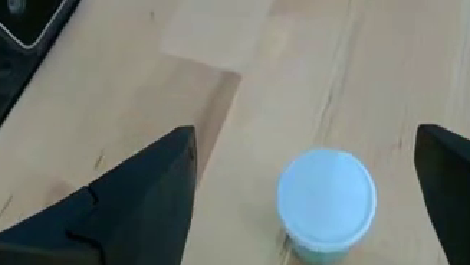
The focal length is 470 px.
### Vertically, in the gripper's view, how far is the upright blue bottle near column 325, row 203 from the jaws' center line?
down by 2.1 cm

### Along the line the hand is pointing, how far ahead of the fingertips does the upright blue bottle near column 325, row 203 lie?
0.5 cm

### How far must I translate sideways so my jaws align with the upright blue bottle near column 325, row 203?
right by 0.4 cm

